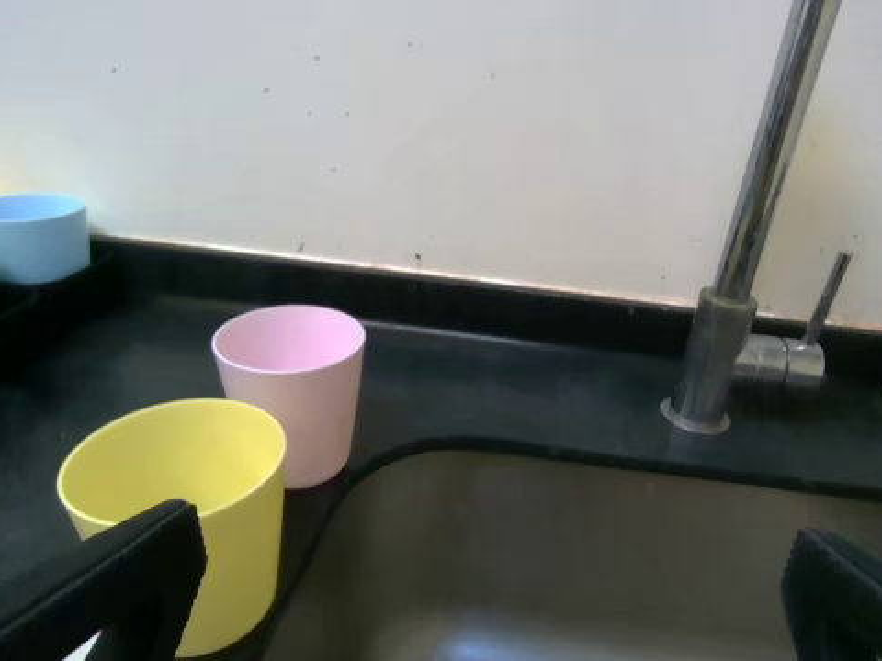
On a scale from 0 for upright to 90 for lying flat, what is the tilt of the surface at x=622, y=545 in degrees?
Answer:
8
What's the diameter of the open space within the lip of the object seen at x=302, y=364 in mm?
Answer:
70
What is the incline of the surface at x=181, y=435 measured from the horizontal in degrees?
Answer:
76
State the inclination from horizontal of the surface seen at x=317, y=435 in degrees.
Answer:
84
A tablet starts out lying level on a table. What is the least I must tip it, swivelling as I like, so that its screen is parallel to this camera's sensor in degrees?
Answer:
64
